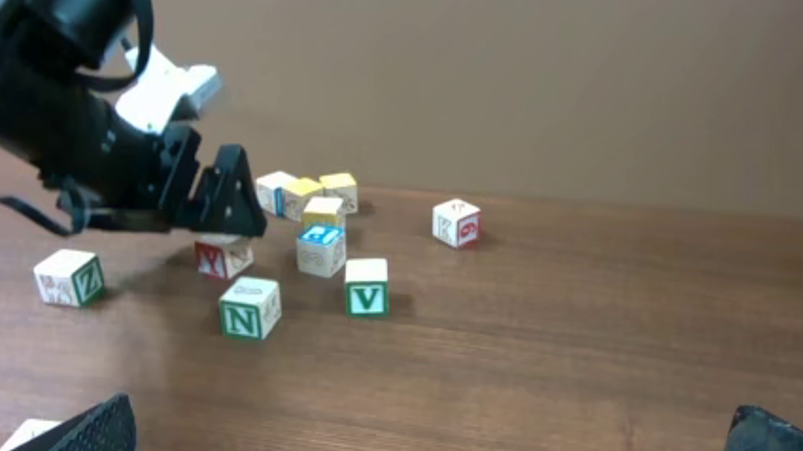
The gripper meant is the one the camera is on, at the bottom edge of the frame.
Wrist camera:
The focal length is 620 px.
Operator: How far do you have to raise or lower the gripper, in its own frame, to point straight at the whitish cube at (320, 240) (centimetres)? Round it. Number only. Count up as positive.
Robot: -15
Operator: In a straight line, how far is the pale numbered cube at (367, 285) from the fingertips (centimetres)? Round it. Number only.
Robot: 34
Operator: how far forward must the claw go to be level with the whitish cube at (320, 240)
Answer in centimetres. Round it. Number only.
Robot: 36
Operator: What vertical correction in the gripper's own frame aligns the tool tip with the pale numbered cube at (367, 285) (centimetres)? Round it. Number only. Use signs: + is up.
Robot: -16
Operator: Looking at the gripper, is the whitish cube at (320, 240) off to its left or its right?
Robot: left
